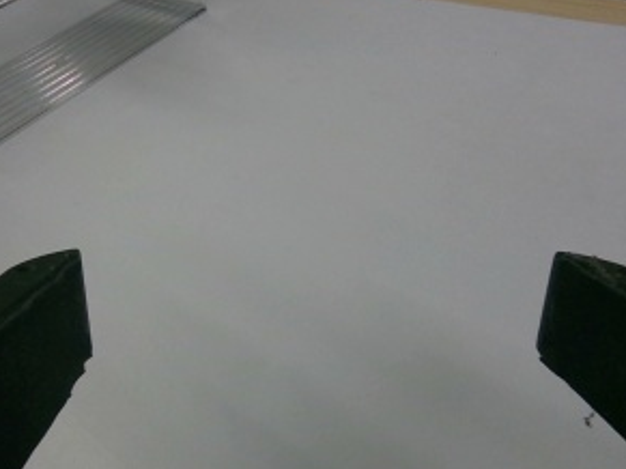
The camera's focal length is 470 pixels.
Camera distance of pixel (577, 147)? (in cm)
25.5 cm

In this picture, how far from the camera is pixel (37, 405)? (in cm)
6.7 cm

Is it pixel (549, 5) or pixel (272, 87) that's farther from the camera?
Pixel (549, 5)

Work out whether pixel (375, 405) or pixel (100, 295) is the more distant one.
Pixel (100, 295)

